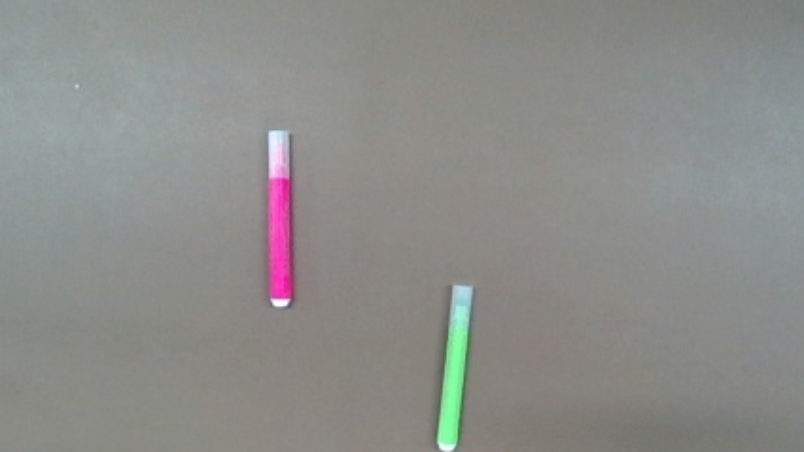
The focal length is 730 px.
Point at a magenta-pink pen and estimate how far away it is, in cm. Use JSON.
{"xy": [279, 139], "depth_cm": 55.1}
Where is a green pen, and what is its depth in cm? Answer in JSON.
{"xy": [462, 294], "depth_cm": 57.0}
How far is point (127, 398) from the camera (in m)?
0.583
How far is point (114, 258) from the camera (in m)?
0.568
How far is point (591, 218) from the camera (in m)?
0.570
